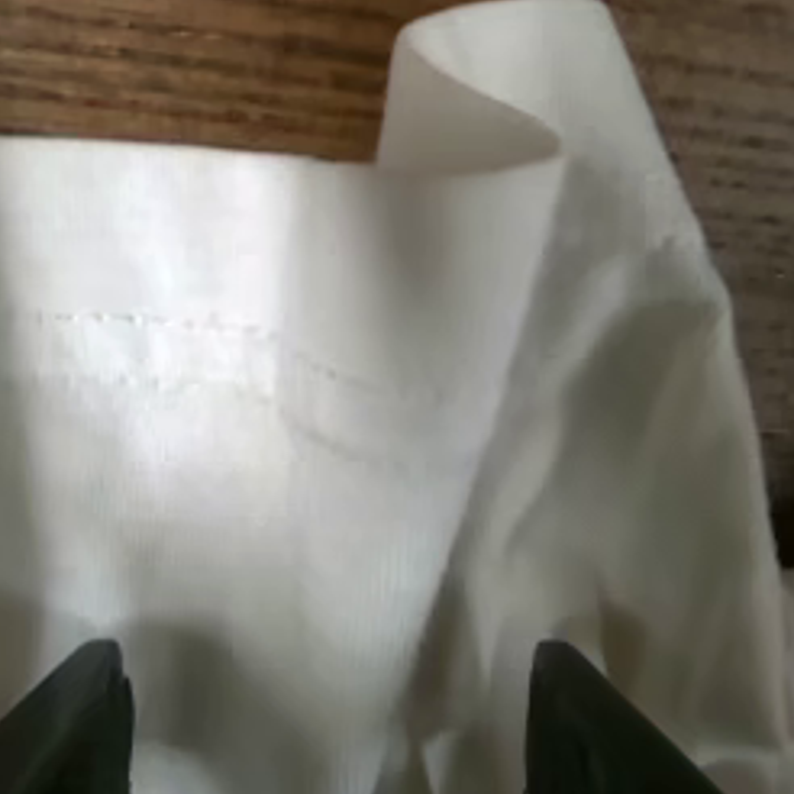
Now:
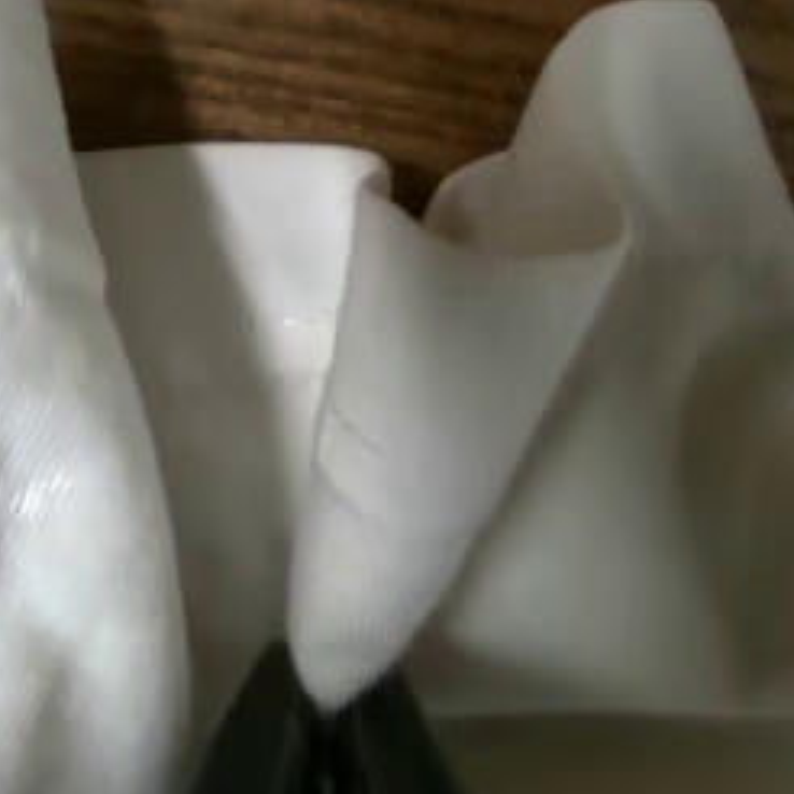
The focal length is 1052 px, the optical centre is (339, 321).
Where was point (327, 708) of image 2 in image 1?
on the gripper
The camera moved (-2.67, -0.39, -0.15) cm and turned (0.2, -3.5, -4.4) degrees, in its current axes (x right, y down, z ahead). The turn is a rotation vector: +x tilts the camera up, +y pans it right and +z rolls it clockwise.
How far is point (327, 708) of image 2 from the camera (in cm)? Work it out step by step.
Match in image 1: it moves with the camera, so can't triangulate
Depth by eye ≈ 8.6 cm
